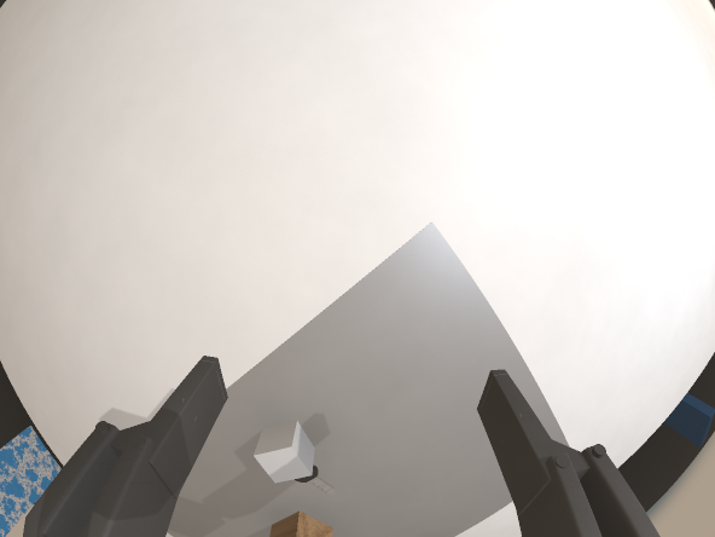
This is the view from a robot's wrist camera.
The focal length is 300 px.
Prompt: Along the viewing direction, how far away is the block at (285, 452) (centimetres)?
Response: 15.7 cm

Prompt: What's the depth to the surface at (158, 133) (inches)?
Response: 6.1 in

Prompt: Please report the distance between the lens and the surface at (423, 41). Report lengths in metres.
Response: 0.155 m

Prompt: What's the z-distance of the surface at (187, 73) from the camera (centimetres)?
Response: 14.9 cm

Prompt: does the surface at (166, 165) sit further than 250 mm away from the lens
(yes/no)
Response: no

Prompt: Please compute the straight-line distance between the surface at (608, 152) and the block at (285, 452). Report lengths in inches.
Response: 12.9 in

